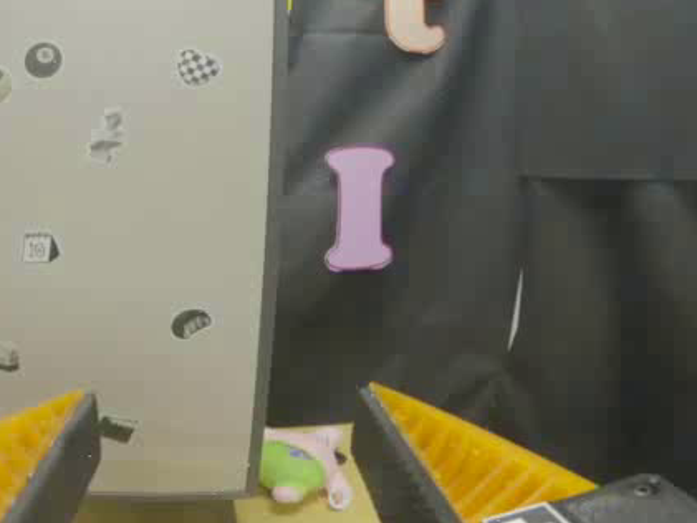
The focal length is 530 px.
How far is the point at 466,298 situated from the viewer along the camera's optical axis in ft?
4.223

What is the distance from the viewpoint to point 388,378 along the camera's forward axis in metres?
1.282

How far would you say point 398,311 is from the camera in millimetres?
1251

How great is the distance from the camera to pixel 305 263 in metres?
1.143

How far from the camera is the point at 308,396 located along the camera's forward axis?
1.226 metres

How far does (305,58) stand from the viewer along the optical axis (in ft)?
3.371

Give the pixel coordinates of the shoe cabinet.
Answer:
(111, 199)

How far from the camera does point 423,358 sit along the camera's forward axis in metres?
1.292

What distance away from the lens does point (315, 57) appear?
1.034 metres

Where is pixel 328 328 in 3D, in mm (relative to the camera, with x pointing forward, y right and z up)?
(1201, -40, -173)
